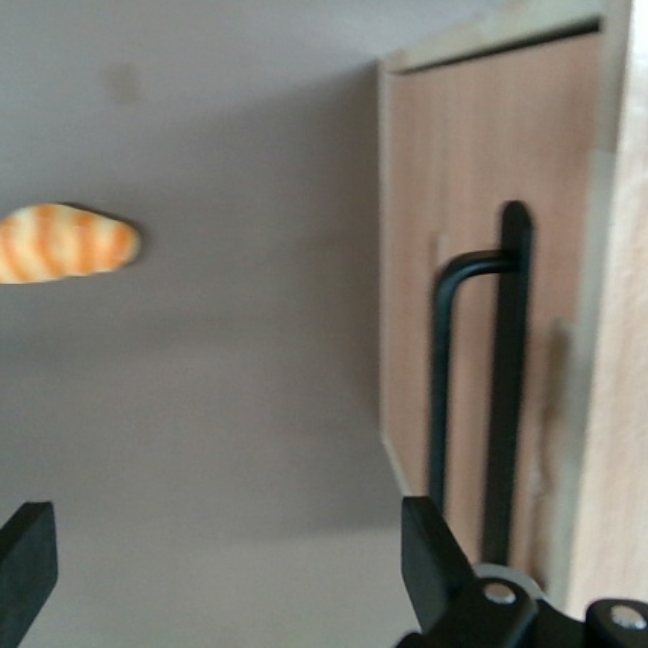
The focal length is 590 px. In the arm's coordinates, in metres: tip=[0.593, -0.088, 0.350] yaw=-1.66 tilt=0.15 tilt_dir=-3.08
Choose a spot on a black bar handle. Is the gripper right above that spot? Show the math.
Black bar handle: at (510, 375)
Spot straight below the gripper: (242, 226)
Offset right in the image ≈ 0.116 m
Offset up in the image ≈ -0.010 m
Image right, in the arm's axes = (cos(yaw), sin(yaw)) = (cos(-1.66), sin(-1.66)) = (-0.089, -0.996)
Image up, in the arm's axes = (-sin(yaw), cos(yaw)) = (0.996, -0.089)
Move = offset right × image right + offset up × image up = 0.116 × (-0.089, -0.996) + (-0.010) × (0.996, -0.089) = (-0.020, -0.115) m
Goal = tip + move = (0.593, -0.088) + (-0.020, -0.115) = (0.573, -0.203) m
Length of the move = √((-0.020)² + (-0.115)²) = 0.117 m
Lined up (within 0.02 m)? 0.117 ≥ 0.02, so no
